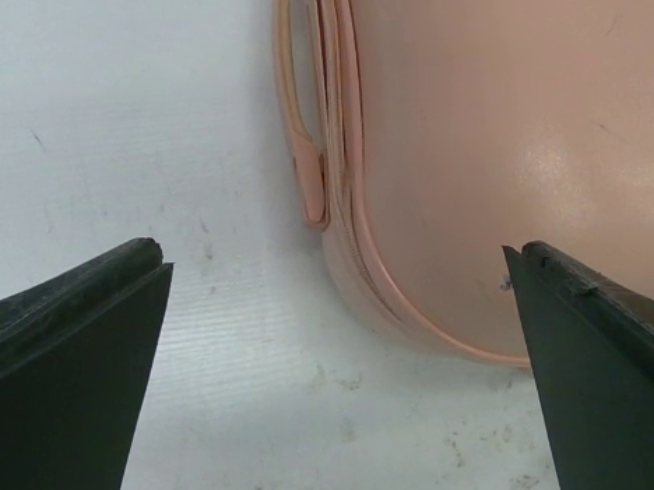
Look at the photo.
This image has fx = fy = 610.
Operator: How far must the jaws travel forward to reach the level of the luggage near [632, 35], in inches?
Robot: 5.0 inches
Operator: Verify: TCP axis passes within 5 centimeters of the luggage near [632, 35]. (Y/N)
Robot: N
